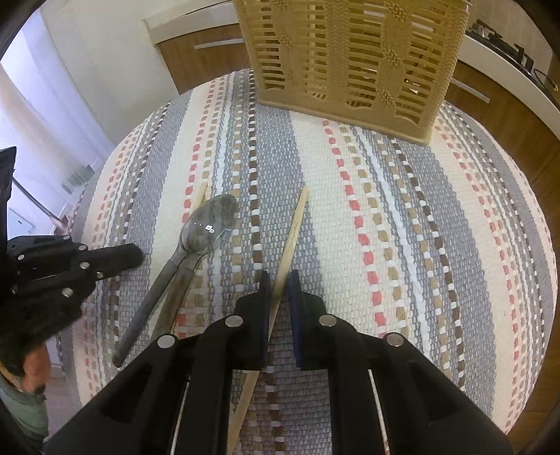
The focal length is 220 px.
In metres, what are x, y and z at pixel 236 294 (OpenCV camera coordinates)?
(-0.027, 0.041, 0.130)

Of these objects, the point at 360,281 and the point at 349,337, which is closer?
the point at 349,337

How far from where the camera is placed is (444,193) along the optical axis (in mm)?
137

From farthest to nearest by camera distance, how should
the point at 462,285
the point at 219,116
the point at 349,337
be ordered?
the point at 219,116
the point at 462,285
the point at 349,337

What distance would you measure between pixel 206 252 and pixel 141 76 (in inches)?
22.63

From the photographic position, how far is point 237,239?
14.5cm

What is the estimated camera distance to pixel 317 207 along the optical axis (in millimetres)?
147

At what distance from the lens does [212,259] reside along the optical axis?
14.2 centimetres

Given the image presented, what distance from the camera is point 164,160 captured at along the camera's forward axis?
195 mm

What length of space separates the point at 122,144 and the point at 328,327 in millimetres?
318

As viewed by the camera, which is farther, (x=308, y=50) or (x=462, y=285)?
(x=308, y=50)

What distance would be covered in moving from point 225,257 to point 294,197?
6.3 centimetres

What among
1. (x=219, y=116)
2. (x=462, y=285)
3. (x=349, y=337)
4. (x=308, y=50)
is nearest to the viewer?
(x=349, y=337)

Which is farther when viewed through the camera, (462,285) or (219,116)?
(219,116)

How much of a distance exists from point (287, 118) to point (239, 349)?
19.5cm

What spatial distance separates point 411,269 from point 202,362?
0.126 m

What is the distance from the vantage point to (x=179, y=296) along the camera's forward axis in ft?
0.436

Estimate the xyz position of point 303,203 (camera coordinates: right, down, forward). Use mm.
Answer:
(16, -17, 150)

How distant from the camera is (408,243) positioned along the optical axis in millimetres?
126

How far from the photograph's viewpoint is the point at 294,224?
0.144 metres

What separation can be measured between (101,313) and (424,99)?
0.324 m

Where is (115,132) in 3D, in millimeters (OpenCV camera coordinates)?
(-421, -242, 401)

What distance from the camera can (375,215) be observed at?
0.453 ft
